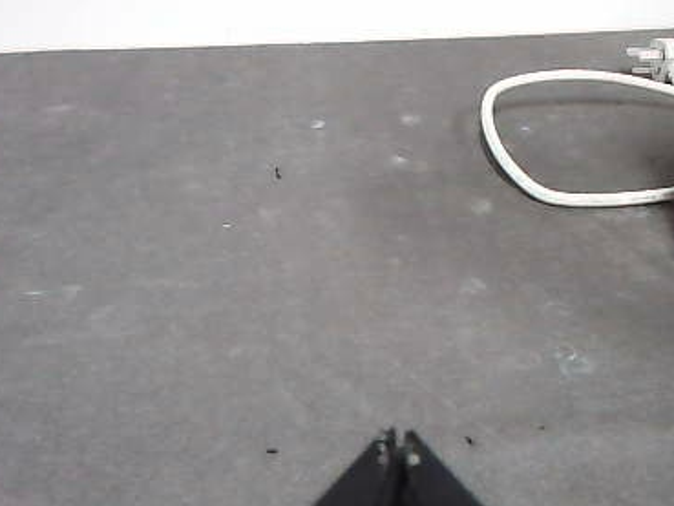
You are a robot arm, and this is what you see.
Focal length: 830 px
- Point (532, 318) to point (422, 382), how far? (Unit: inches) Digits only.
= 2.8
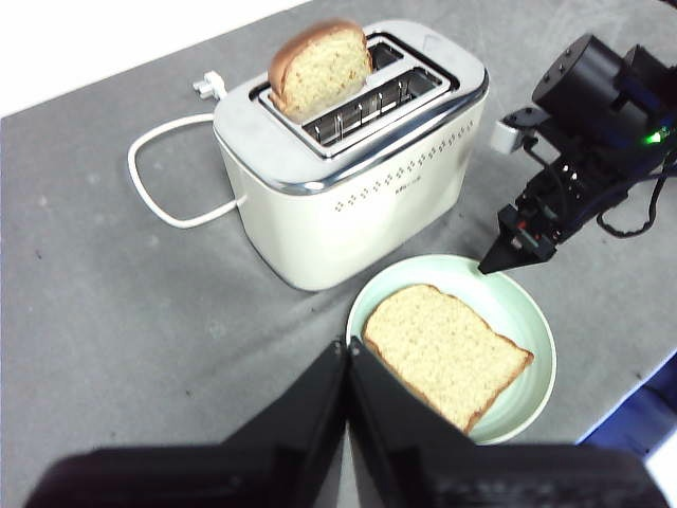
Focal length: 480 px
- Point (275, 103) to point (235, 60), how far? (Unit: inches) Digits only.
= 16.5
